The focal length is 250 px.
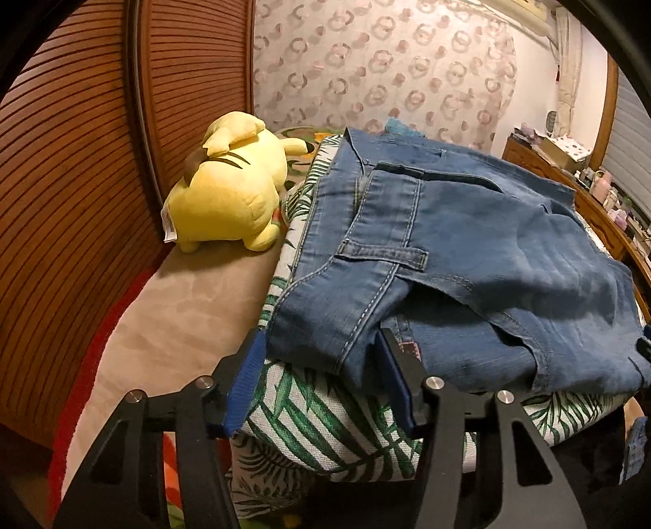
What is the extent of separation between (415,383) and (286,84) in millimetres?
2072

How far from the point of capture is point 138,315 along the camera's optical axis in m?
0.370

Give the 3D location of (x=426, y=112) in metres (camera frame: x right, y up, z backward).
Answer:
(0.839, 1.256, -1.539)

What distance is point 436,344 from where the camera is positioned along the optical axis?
0.113 metres

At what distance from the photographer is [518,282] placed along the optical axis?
0.416ft

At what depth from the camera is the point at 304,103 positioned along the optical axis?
5.298ft

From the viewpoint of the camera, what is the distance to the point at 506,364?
0.101 meters

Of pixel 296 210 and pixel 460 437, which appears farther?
pixel 296 210

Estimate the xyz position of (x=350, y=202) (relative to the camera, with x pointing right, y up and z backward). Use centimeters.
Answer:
(2.5, 5.7, -19.7)

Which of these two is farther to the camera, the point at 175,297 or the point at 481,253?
the point at 175,297

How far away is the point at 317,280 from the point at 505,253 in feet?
0.479

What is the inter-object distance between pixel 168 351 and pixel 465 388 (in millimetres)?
391

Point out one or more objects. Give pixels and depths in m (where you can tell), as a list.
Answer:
- folded jeans [448, 252]: 0.145 m
- yellow plush toy [228, 191]: 0.383 m
- leaf-print bedspread [326, 423]: 0.098 m
- slatted wooden wall [73, 163]

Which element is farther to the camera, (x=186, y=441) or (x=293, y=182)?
(x=293, y=182)

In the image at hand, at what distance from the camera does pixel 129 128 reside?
1.235ft

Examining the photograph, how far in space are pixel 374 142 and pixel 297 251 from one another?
0.902 ft

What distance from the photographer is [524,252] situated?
0.523 ft

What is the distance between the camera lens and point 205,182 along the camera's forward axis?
37.1 cm
